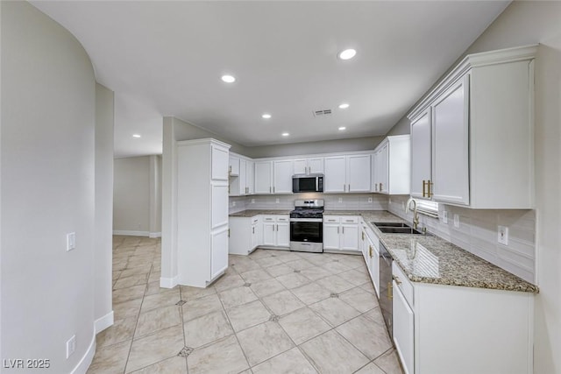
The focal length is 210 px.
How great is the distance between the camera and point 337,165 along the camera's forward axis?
4.79 meters

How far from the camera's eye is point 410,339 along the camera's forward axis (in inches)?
54.4

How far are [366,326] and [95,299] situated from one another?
2869 millimetres

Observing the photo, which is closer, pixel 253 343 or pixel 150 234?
pixel 253 343

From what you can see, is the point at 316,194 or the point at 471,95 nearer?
the point at 471,95

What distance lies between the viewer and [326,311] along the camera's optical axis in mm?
2471

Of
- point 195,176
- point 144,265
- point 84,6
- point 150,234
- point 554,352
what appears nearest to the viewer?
point 554,352

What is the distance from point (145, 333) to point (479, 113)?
3.42 m

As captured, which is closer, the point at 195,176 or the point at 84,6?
the point at 84,6

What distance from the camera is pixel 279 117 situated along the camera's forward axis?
3441mm

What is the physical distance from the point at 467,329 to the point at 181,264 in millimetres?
3386

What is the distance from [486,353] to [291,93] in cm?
276

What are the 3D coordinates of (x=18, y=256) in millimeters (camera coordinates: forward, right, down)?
(1179, -1501, 397)

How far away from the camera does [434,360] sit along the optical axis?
129 cm

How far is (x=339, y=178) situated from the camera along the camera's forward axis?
478 centimetres

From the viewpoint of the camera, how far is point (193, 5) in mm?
1318

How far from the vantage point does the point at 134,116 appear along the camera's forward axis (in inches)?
129

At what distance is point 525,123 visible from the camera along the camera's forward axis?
1222mm

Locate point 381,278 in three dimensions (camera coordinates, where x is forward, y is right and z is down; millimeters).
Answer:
(2314, 1140, 1027)

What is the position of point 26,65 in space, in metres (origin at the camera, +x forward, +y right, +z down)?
(1.24, -1.53, -0.74)

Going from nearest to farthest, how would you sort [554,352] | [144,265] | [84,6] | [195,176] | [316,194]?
1. [554,352]
2. [84,6]
3. [195,176]
4. [144,265]
5. [316,194]

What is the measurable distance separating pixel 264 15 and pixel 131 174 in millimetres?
7571

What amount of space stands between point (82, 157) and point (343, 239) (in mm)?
4278
